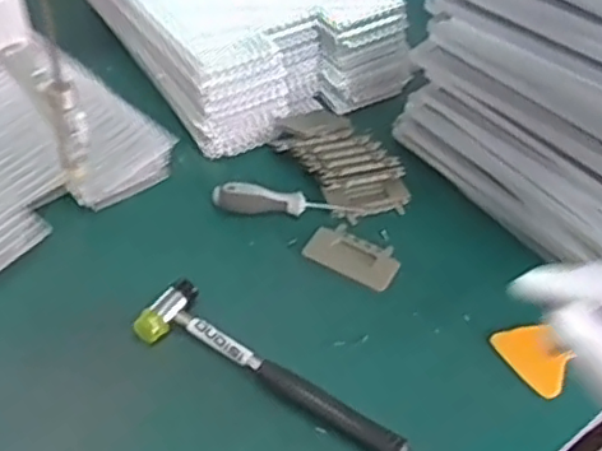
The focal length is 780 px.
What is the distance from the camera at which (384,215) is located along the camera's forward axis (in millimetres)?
778

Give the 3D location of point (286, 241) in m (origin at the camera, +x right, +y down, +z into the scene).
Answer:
(-0.014, 0.015, 0.743)

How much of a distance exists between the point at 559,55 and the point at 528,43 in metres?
0.03

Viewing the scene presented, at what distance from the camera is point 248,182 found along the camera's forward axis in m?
0.77

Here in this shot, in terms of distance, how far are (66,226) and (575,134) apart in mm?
457

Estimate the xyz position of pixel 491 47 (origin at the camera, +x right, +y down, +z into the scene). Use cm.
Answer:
(15.5, -14.4, 63.7)

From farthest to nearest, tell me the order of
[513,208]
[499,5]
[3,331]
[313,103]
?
[313,103] > [513,208] > [3,331] > [499,5]

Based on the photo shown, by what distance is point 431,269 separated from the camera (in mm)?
744

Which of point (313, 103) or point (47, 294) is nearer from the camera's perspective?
point (47, 294)

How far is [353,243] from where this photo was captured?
29.31 inches

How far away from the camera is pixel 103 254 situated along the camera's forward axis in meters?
0.72

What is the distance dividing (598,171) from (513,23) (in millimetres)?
151

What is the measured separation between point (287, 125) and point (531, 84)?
0.921 ft

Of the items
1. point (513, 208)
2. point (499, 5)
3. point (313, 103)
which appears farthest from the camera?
point (313, 103)

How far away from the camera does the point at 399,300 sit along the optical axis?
2.296 ft

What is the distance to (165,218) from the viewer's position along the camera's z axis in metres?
0.76

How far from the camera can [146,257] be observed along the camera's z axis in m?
0.73

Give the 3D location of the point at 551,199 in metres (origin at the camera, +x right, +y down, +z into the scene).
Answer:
(0.224, -0.023, 0.696)

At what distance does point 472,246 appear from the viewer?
2.523ft

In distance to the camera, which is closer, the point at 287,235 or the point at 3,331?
the point at 3,331

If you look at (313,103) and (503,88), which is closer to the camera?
(503,88)

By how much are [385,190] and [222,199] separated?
0.548 feet

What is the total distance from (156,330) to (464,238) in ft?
1.04
